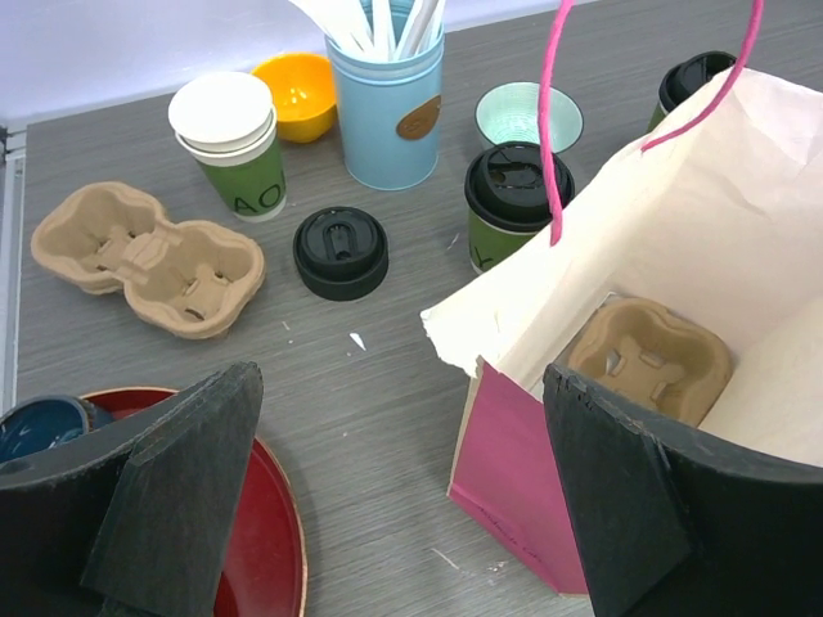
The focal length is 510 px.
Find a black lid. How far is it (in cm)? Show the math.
Location: (341, 244)
Opposite edges: (293, 253), (387, 253)
Apparent size = 387 - 293 = 94 px
True size: about 8.8 cm
Distance from the camera = focal length * true size / apparent size = 510 * 8.8 / 94 = 47.7 cm
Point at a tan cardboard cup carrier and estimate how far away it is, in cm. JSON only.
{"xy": [187, 275], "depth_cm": 46.9}
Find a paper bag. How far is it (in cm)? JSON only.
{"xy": [701, 224], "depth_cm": 31.7}
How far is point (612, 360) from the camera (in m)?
0.430
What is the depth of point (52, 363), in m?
0.456
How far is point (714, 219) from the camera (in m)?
0.307
